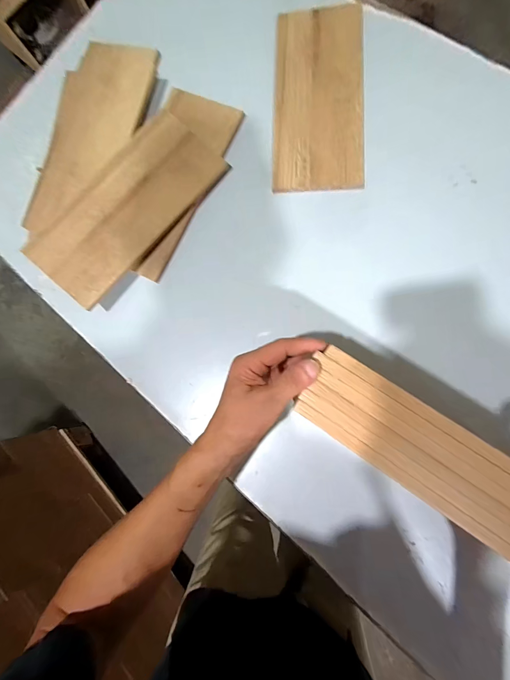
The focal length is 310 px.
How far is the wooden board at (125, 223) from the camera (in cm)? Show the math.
Edge pixels: (199, 139), (56, 283)
Physical span ≈ 30.3 cm
Span in the image = sqrt((199 - 56)^2 + (283 - 139)^2) = 203 px
Depth = focal length * physical span / span in the image = 310 * 30.3 / 203 = 46.3 cm
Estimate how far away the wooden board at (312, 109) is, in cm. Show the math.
Edge pixels: (318, 8), (318, 191)
Physical span ≈ 27.5 cm
Span in the image = 191 - 8 = 183 px
Depth = focal length * physical span / span in the image = 310 * 27.5 / 183 = 46.6 cm
